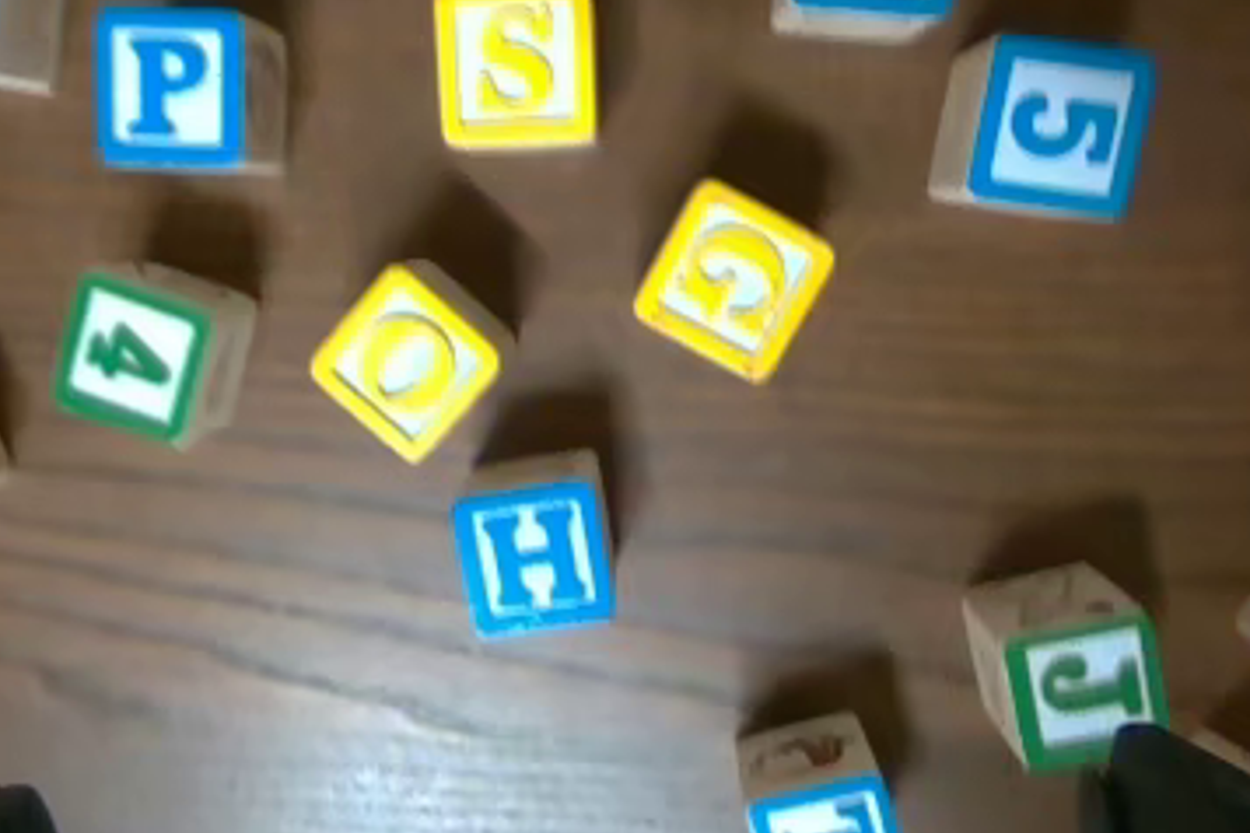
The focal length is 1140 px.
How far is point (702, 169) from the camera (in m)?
0.25
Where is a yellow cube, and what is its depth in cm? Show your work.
Position in the image: (519, 85)
Opposite edges: (438, 67), (592, 60)
Size in pixels = √((592 - 438)² + (67 - 60)²) = 154 px
True size ≈ 3.0 cm
Depth = focal length × true size / size in pixels = 1140 × 3.0 / 154 = 22.2 cm
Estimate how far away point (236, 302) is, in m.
0.25
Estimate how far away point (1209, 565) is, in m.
0.26
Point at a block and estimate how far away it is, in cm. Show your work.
Position in the image: (744, 267)
Opposite edges: (694, 352), (773, 211)
Size in pixels = √((773 - 694)² + (352 - 211)²) = 162 px
True size ≈ 3.1 cm
Depth = focal length × true size / size in pixels = 1140 × 3.1 / 162 = 21.8 cm
